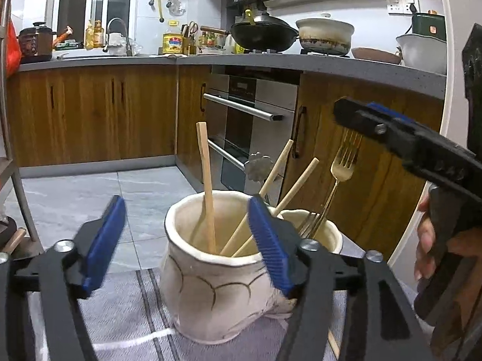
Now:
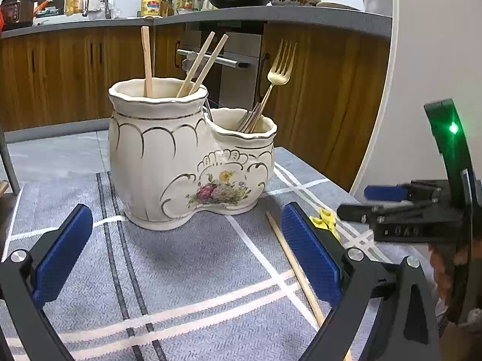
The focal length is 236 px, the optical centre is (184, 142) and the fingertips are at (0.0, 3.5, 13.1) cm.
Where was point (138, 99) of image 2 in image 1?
[214, 260]
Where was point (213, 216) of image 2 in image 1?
[266, 322]
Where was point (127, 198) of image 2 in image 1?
[179, 316]
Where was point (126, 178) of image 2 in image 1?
[189, 320]
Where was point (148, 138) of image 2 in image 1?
[220, 292]
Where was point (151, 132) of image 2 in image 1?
[225, 288]
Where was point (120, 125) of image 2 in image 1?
[185, 275]
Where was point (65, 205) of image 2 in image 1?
[106, 317]
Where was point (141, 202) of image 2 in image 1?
[201, 333]
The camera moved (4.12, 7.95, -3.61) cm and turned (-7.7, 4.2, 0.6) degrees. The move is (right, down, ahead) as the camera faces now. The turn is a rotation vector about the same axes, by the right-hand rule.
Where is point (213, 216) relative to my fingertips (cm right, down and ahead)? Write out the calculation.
In image 1: (266, 322)
Lens distortion: too large to triangulate
Estimated depth ~ 24.4 cm
Right of the camera ~ 3.1 cm
Down from the camera ~ 8.0 cm
Offset = (right, down, depth) - fingertips = (3.1, 8.0, 24.4) - (0.0, 3.5, 13.1) = (3.1, 4.5, 11.3) cm
Between the fingers? no
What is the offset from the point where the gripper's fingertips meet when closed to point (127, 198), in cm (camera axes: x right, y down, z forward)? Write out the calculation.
In image 1: (179, 316)
Lens distortion: too large to triangulate
Estimated depth ~ 20.3 cm
Right of the camera ~ -5.2 cm
Down from the camera ~ 5.0 cm
Offset = (right, down, depth) - fingertips = (-5.2, 5.0, 20.3) - (0.0, 3.5, 13.1) = (-5.2, 1.5, 7.2) cm
Between the fingers? no
